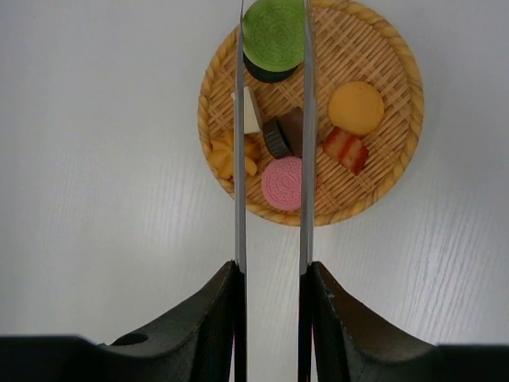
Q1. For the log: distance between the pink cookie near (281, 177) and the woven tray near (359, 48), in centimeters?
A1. 11.5 cm

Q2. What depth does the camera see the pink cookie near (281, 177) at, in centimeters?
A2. 29.0 cm

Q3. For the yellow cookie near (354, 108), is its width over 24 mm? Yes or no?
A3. Yes

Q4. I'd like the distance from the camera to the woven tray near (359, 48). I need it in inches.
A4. 10.7 in

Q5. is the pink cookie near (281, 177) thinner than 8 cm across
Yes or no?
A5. Yes

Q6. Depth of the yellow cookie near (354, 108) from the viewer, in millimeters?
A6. 272 mm

